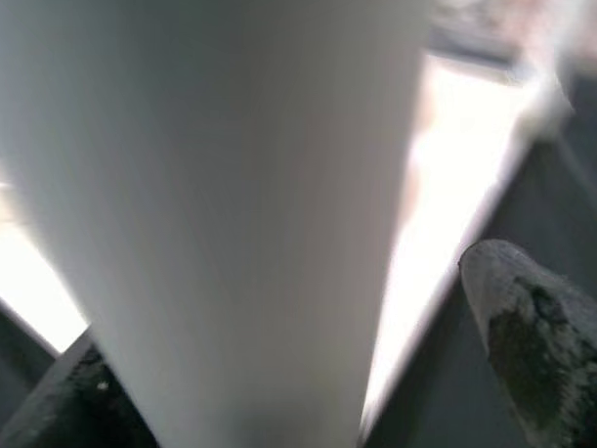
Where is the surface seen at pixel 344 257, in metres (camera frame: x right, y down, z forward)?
(0.006, 0.004, 0.053)

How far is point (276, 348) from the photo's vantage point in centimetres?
5.8

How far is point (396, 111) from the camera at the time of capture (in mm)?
47

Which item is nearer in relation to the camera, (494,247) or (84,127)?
(84,127)

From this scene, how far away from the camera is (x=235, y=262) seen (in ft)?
0.16

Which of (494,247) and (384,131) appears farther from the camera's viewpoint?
(494,247)

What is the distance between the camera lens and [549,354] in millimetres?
63

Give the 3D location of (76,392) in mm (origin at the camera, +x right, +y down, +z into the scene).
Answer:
(-34, 26, 62)

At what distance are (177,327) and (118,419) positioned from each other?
24 millimetres

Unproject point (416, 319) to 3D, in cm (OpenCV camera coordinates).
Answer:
(7.4, 6.0, 24.8)

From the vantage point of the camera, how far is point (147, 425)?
67 millimetres

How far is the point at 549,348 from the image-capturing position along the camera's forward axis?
6.3 cm

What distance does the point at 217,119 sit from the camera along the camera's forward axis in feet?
0.14

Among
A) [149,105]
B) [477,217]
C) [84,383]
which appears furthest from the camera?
[477,217]

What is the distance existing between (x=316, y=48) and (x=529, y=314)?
0.191 ft

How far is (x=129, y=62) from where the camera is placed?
0.04 metres

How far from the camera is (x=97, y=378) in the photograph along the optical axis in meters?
0.06

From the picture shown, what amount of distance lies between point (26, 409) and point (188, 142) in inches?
1.92

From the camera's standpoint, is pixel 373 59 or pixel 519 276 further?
pixel 519 276

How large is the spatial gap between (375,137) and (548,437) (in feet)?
0.18

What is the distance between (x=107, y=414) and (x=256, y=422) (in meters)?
0.02

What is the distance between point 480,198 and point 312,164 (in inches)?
13.44

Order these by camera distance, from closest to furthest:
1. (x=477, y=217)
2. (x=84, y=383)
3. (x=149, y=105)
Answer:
(x=149, y=105)
(x=84, y=383)
(x=477, y=217)
